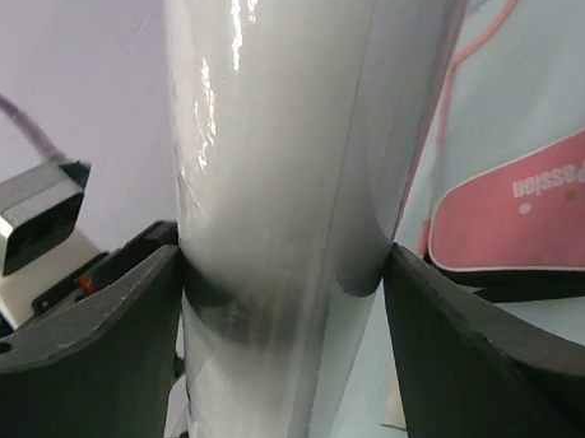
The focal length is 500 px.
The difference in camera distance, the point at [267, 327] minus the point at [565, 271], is -24.4 centimeters.
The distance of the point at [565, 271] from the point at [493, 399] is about 34.8 centimeters.
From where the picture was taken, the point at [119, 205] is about 73.8 centimeters away.
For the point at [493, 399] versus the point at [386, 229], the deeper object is the point at [386, 229].
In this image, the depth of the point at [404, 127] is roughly 10.3 centimeters.
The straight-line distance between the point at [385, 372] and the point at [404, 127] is 44.5 centimeters.
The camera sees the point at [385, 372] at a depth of 50.7 centimeters.
